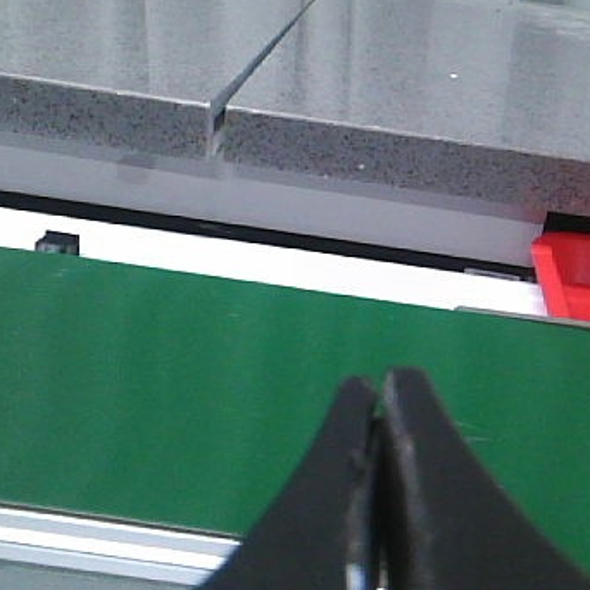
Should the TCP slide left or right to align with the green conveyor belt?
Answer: left
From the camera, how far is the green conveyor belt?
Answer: Estimated at 0.306 metres.
